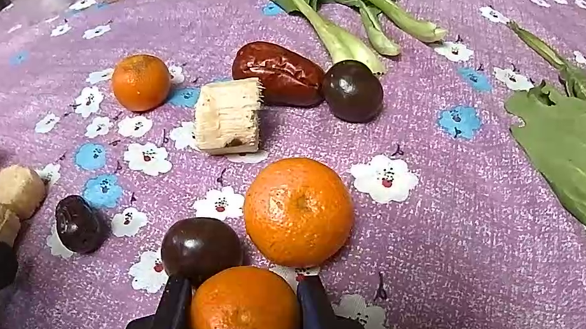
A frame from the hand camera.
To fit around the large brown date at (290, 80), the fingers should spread 0.028 m.
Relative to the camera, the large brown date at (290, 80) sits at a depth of 0.177 m.
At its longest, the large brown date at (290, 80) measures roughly 0.047 m.
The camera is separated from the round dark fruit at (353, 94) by 0.164 m.
